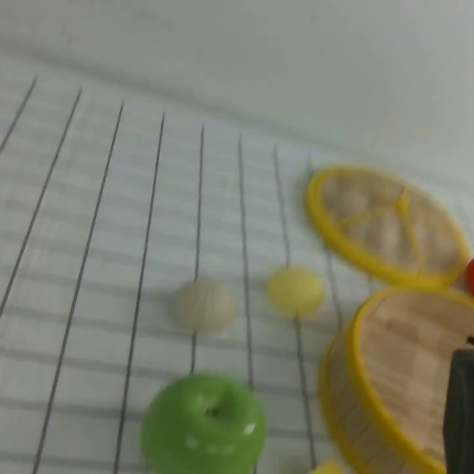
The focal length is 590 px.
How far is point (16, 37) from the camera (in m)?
0.69
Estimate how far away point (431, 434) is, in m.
0.48
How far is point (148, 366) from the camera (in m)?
0.46
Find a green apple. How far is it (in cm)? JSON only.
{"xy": [203, 433], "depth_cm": 36.5}
